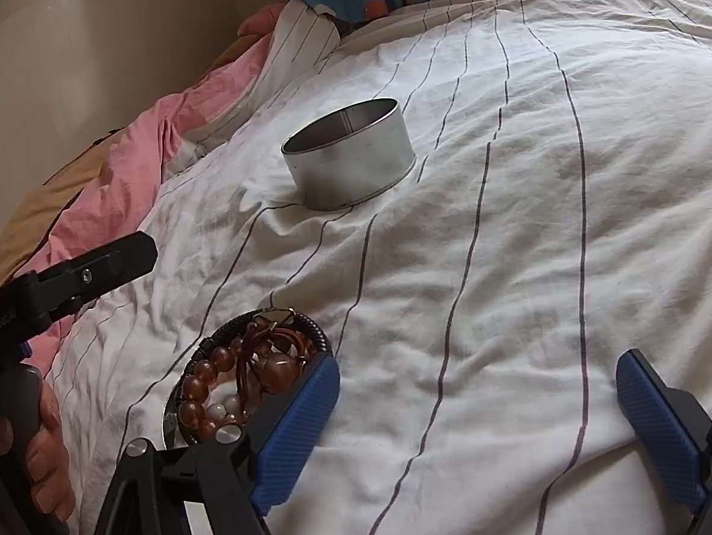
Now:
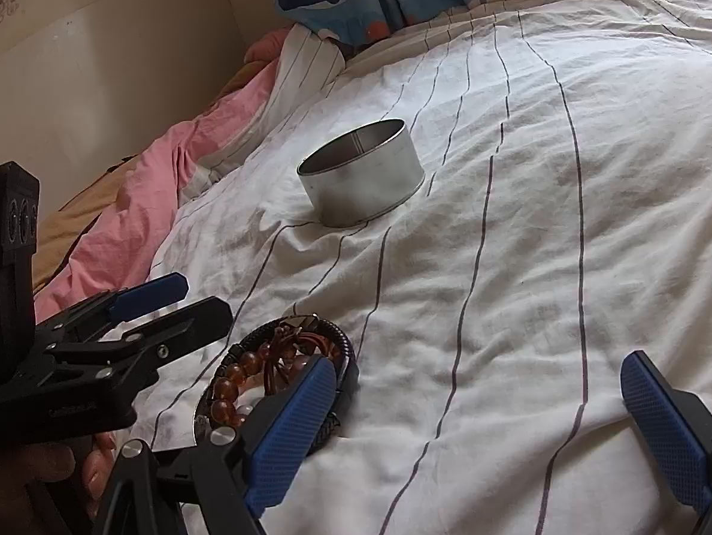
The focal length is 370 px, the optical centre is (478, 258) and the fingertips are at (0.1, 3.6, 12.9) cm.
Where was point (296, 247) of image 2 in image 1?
[276, 231]
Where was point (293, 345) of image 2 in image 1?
[268, 341]
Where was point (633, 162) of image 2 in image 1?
[641, 159]
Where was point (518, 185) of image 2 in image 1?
[516, 176]
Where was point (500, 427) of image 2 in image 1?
[492, 449]
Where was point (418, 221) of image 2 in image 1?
[407, 209]
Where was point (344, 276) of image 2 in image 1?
[324, 265]
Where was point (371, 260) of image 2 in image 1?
[354, 249]
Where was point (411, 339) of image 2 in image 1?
[394, 339]
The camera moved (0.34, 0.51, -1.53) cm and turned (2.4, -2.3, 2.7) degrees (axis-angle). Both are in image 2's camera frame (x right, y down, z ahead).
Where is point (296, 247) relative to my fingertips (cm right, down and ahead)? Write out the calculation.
Same point in image 1: (276, 231)
Lens distortion: too large to triangulate
Depth ≈ 23.3 cm
Right of the camera ≈ -12.6 cm
Down from the camera ≈ -0.8 cm
Offset = (right, down, depth) - fingertips = (-12.6, -0.8, 23.3) - (0.1, 3.6, 12.9) = (-12.7, -4.4, 10.4) cm
Between the fingers? no
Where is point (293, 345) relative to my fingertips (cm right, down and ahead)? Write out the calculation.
Same point in image 1: (268, 341)
Lens distortion: too large to triangulate
Depth ≈ 15.6 cm
Right of the camera ≈ -8.8 cm
Down from the camera ≈ 4.1 cm
Offset = (right, down, depth) - fingertips = (-8.8, 4.1, 15.6) - (0.1, 3.6, 12.9) = (-8.9, 0.5, 2.7) cm
Between the fingers? no
